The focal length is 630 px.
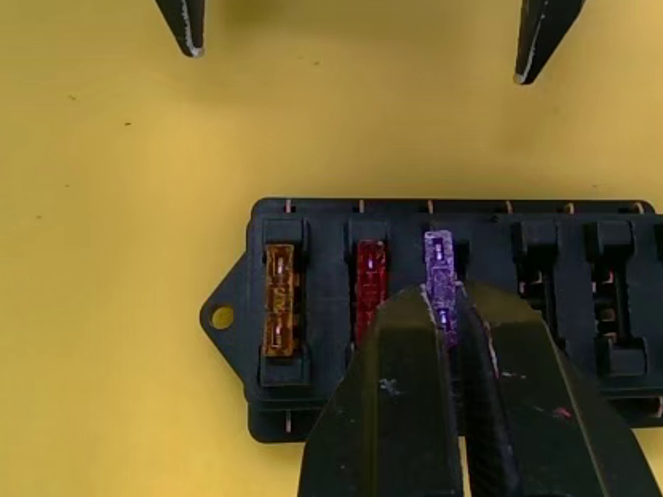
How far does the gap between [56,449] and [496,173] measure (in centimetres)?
10.8

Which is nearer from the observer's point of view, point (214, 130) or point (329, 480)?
point (329, 480)

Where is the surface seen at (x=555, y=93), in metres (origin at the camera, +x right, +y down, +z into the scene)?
(0.054, -0.037, 0.147)

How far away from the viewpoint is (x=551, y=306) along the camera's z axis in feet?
0.38

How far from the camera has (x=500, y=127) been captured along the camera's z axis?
145mm

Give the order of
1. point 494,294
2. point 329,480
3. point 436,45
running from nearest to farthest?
point 329,480
point 494,294
point 436,45

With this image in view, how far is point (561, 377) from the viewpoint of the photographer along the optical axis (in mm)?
69

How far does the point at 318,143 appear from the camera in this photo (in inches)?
5.60

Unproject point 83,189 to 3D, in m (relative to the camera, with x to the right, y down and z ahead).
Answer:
(-0.052, -0.012, 0.137)

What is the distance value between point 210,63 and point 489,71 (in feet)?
0.21

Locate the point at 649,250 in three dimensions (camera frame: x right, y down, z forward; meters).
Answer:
(0.062, 0.000, 0.118)

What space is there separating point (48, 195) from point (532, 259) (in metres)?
0.10

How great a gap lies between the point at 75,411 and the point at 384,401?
85 millimetres

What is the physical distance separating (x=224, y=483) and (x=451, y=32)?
4.41 inches

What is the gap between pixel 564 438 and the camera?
0.06 meters

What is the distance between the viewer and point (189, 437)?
12.8 cm

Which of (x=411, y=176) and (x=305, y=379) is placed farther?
(x=411, y=176)

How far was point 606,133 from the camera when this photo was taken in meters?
0.15

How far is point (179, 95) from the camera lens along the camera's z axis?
142 mm

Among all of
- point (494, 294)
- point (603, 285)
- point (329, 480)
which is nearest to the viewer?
point (329, 480)

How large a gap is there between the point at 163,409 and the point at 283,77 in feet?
0.25

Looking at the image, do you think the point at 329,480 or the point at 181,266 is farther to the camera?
the point at 181,266

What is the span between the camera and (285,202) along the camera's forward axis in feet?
0.43
